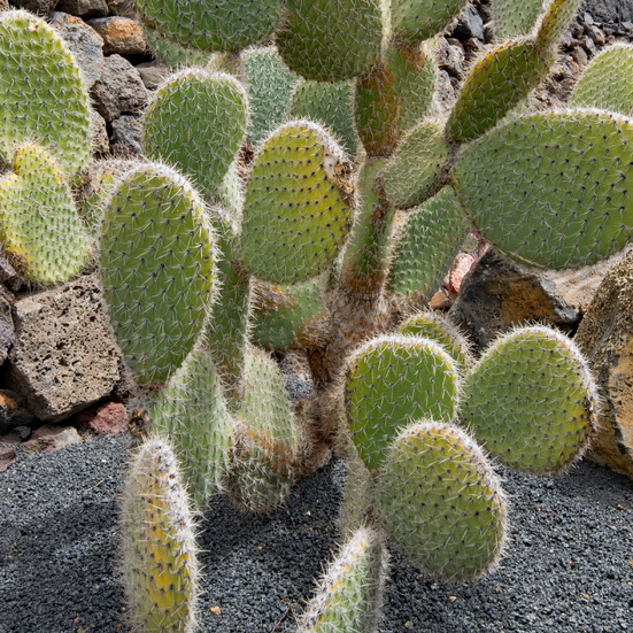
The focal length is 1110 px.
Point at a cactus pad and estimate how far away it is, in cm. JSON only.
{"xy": [155, 268], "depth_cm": 141.9}
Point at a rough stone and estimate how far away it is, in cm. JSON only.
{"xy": [63, 349], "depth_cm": 247.9}
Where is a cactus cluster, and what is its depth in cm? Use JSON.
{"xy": [344, 217], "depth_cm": 155.7}
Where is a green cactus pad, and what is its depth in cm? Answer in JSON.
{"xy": [157, 552], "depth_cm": 131.2}
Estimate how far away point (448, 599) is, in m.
1.717
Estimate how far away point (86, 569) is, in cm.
173.3
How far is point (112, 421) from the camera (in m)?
2.537
